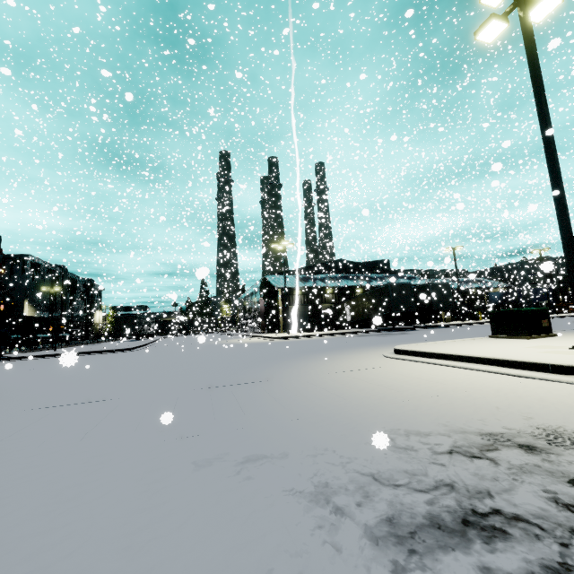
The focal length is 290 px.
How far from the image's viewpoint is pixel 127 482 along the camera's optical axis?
254 cm

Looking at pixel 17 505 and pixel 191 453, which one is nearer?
pixel 17 505

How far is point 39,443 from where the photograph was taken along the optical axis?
11.9ft

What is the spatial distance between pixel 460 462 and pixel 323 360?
299 inches

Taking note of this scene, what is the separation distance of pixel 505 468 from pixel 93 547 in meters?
3.08

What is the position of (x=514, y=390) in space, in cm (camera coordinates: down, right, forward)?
(170, 372, 470)

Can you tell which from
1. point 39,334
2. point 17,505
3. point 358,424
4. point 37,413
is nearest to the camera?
point 17,505

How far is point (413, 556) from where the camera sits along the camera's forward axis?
5.15 feet

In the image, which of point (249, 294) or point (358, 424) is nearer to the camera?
point (358, 424)

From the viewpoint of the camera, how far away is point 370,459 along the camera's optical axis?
2674 mm

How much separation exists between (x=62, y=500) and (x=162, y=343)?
3224cm

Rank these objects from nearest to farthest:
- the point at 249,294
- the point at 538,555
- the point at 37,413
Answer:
1. the point at 538,555
2. the point at 37,413
3. the point at 249,294

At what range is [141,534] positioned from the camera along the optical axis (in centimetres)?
187

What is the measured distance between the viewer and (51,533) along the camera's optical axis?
1.95 m

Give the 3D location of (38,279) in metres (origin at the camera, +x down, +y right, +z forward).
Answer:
(-1.43, -46.53, 53.66)

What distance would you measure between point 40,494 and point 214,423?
189cm

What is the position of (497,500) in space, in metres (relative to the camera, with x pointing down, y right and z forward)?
(1.48, 1.45, 1.99)

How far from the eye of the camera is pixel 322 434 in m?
3.34

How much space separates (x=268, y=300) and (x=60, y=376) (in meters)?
29.8

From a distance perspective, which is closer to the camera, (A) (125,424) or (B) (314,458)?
(B) (314,458)

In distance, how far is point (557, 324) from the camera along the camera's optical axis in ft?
75.8

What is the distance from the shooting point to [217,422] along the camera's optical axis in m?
4.00

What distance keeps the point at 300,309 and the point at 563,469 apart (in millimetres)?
38688
